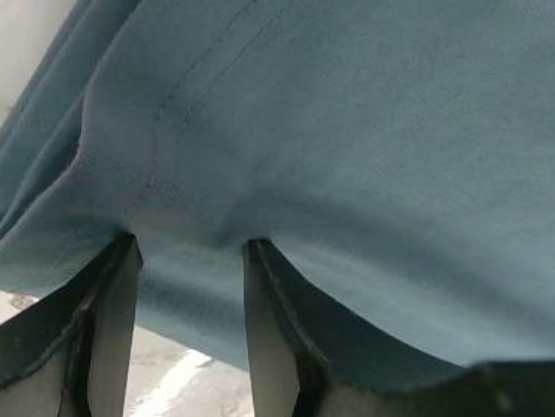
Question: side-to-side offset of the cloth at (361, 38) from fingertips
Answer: right 4.0 cm

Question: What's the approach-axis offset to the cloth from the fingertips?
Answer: 2.7 cm

